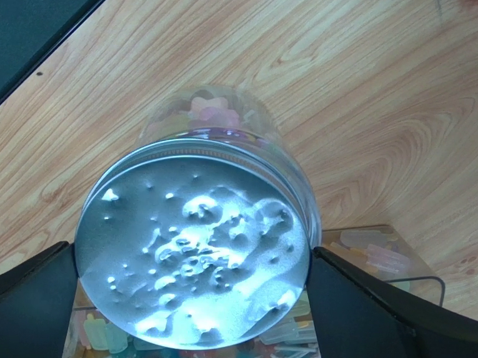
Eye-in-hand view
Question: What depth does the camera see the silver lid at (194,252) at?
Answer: around 5.2 inches

